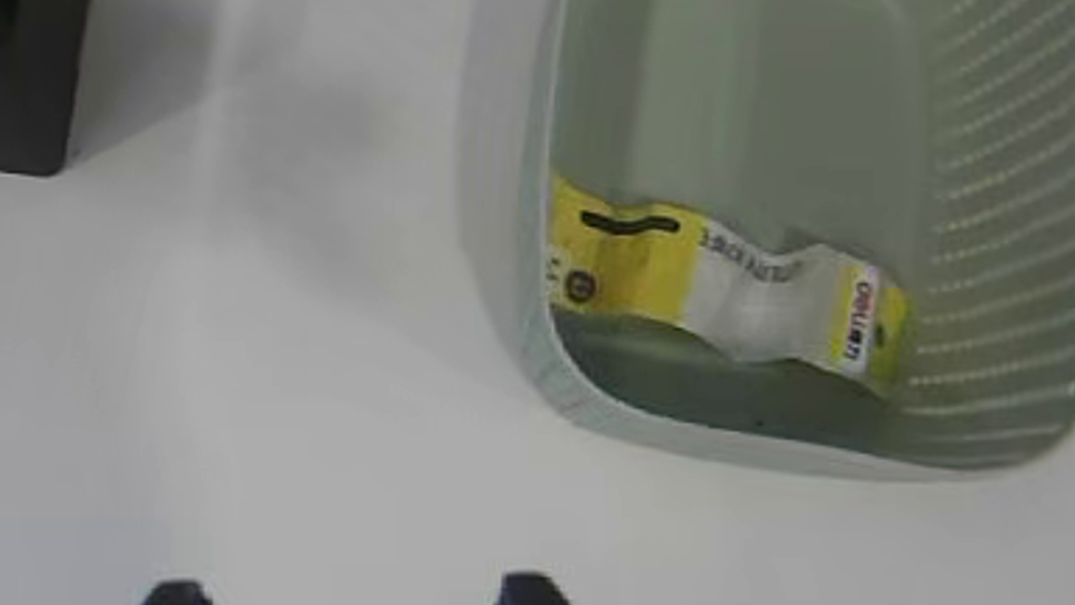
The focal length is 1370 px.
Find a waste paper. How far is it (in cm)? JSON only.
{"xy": [729, 281], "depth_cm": 43.9}
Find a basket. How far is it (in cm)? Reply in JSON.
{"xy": [1065, 135], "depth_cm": 39.6}
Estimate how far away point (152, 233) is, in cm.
44.4
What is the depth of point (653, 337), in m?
0.442
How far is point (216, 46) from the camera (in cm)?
45.9
